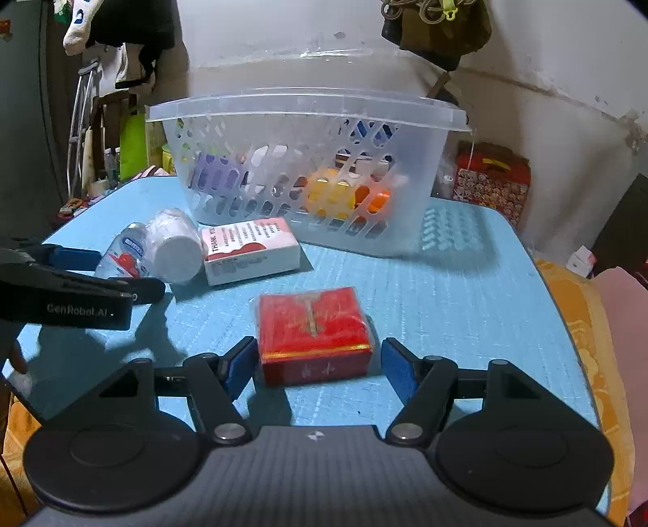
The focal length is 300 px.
<question>Ranking the surface at (65, 230) and the bottle at (122, 256) by distance from the camera, which comes out farther?</question>
<answer>the surface at (65, 230)</answer>
<question>Point to the translucent plastic basket, then give the depth in centimeters.</question>
<answer>(308, 110), 17.8 cm</answer>
<question>For my depth test, please say which of the surface at (414, 309) and the surface at (135, 43) is the farther object.</question>
<answer>the surface at (135, 43)</answer>
<question>At which pixel can you see a red wrapped box, and how far away, in centimeters?</question>
<answer>(314, 339), 13.8 cm</answer>
<question>Locate a red patterned box and estimate the distance from the camera (centimeters).</question>
<answer>(492, 178), 82.9 cm</answer>
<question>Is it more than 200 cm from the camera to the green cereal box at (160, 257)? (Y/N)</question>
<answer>not found</answer>
